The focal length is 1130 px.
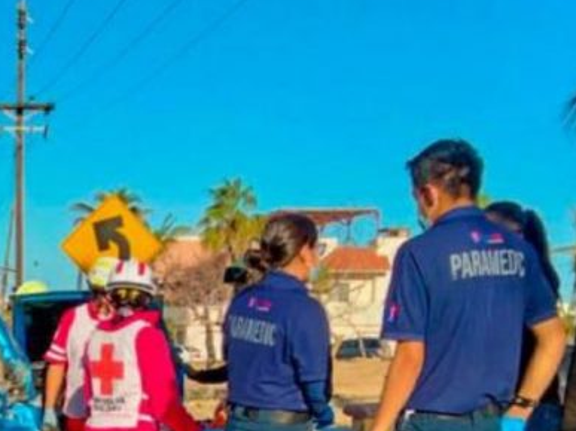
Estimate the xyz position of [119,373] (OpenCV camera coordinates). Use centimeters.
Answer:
(-85, 81, 571)

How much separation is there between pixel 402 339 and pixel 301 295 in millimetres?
821

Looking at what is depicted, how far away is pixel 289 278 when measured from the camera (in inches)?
187

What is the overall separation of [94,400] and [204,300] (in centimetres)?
4785

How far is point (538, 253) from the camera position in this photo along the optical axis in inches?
197

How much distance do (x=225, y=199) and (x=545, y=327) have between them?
181ft

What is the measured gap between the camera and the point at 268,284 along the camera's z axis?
4730 mm

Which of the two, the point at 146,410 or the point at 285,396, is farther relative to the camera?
the point at 146,410

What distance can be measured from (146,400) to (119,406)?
14 cm

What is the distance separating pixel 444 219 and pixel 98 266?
9.00ft

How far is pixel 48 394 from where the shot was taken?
22.1 feet

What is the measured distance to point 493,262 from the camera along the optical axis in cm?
401

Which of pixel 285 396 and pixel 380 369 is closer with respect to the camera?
pixel 285 396

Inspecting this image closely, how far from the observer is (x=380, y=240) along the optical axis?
78.2 m

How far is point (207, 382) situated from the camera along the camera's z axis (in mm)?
6494

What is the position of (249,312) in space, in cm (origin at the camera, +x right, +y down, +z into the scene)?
(-16, 40, 470)

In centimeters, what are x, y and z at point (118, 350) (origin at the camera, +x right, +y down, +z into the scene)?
(-86, 69, 570)

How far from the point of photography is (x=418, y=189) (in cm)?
420

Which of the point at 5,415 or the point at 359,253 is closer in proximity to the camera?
the point at 5,415

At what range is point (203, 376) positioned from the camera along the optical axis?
6574mm

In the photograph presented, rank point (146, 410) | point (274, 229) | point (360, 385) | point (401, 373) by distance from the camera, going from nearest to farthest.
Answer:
point (401, 373)
point (274, 229)
point (146, 410)
point (360, 385)

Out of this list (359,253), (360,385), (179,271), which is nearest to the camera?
(360,385)

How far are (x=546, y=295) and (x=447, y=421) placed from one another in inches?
26.2
